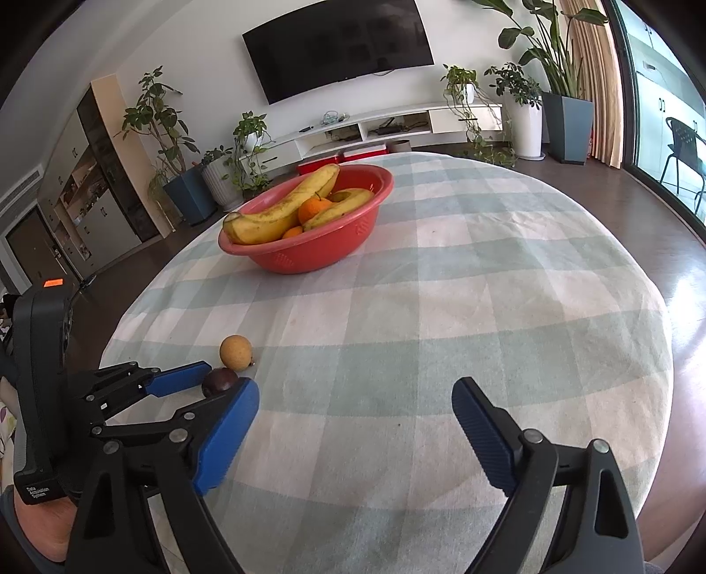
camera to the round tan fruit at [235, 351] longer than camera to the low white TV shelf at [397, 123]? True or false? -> false
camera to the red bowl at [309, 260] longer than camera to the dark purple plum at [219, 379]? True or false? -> true
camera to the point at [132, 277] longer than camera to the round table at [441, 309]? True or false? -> true
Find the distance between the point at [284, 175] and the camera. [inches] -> Looks like 83.9 in.
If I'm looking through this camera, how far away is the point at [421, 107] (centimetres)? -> Roughly 143.6 cm from the viewpoint.
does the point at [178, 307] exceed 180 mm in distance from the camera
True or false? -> true
